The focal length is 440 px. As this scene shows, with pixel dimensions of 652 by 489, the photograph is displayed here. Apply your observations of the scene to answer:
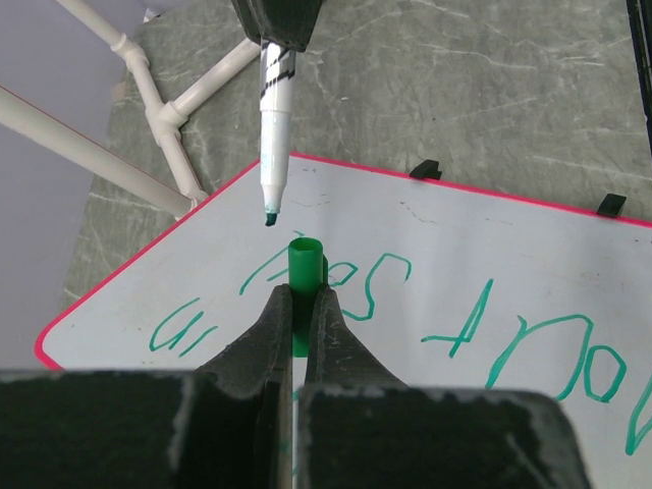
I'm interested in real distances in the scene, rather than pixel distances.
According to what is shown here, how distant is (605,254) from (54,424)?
0.331m

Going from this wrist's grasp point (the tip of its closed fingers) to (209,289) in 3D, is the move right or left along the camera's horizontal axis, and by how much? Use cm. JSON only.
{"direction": "left", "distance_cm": 8.4}

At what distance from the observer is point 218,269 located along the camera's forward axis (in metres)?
0.355

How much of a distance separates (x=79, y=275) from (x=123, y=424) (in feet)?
2.226

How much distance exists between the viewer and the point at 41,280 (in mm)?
605

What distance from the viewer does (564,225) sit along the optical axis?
317 mm

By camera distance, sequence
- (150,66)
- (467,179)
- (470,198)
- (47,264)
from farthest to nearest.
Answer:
(150,66)
(47,264)
(467,179)
(470,198)

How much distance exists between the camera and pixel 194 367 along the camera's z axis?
28.6cm

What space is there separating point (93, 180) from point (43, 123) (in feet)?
1.198

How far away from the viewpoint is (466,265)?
0.307 meters

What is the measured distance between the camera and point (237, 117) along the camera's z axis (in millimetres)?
579

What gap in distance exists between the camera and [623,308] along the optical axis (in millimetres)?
257

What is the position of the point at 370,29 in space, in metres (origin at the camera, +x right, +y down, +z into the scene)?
(0.053, -0.258, 0.526)

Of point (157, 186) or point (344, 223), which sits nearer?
point (344, 223)

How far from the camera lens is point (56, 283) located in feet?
2.045

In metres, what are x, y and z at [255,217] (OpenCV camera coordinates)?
(-0.064, -0.024, 0.400)

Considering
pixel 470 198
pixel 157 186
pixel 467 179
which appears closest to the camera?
pixel 470 198

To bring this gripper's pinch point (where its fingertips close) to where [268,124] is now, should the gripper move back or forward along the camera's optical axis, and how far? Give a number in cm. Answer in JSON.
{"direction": "back", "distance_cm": 2.5}

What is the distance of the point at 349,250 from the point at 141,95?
48.7cm

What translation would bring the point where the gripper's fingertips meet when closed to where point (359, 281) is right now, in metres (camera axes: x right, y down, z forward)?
(0.029, 0.008, 0.166)

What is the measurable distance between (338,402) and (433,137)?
0.438m

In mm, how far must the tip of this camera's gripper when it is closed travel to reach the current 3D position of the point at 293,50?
77

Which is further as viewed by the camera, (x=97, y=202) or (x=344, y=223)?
(x=97, y=202)

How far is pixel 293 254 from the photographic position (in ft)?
0.447

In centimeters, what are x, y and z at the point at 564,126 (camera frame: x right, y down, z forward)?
(21.1, -10.4, 38.4)

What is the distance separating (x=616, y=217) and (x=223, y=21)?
596 millimetres

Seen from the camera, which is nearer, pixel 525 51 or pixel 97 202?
pixel 525 51
